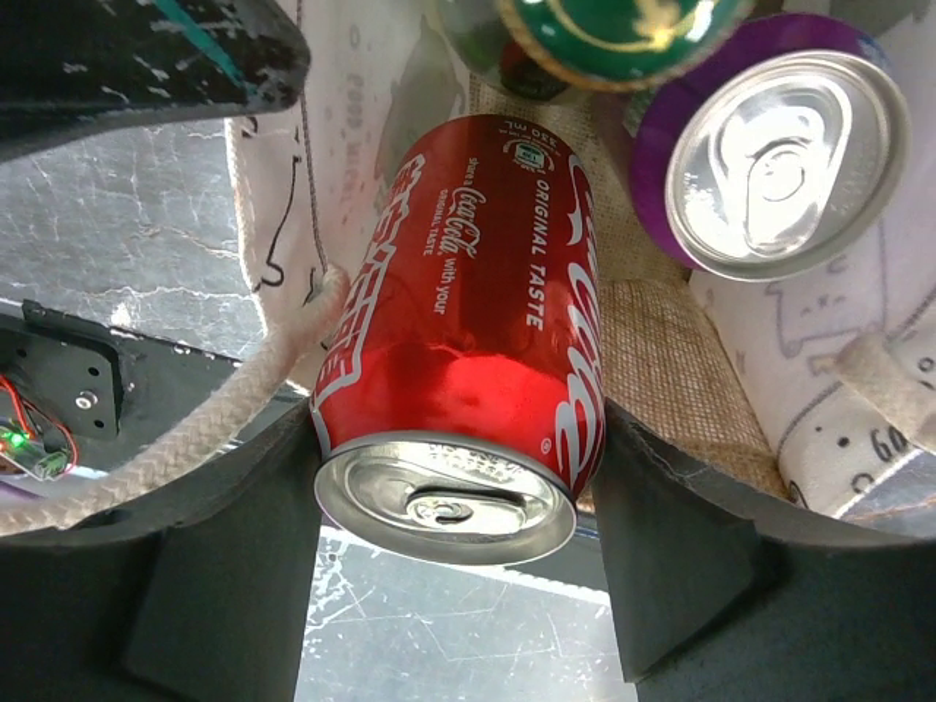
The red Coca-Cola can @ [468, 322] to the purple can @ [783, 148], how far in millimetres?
88 mm.
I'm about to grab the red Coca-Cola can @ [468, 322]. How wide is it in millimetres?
58 mm.
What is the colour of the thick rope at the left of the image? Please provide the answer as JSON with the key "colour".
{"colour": "cream"}
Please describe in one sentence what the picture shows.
A gripper holds a beverage can above or within a fabric container with rope handles, in which other drink containers are visible.
